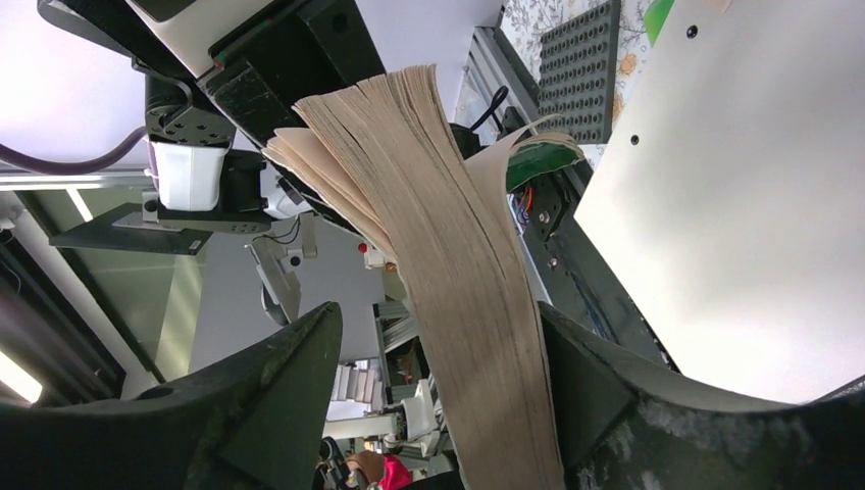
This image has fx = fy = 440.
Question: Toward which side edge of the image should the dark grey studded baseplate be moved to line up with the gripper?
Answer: Left

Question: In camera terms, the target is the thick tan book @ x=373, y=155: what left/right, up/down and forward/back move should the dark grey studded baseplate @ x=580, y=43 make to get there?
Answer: 6.3 inches to the left; 7.3 inches down; 13.0 inches back

